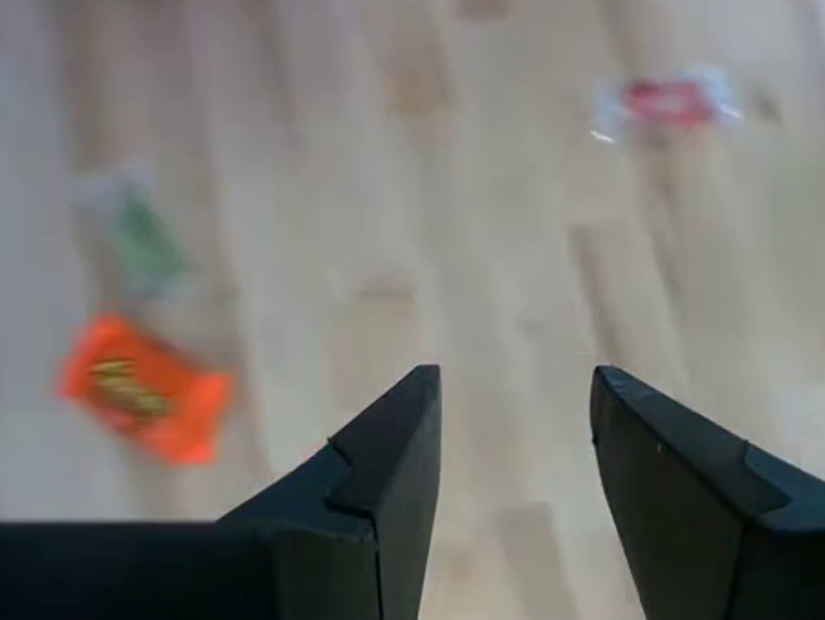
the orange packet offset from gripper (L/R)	165 millimetres to the left.
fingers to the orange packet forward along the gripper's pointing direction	153 millimetres.
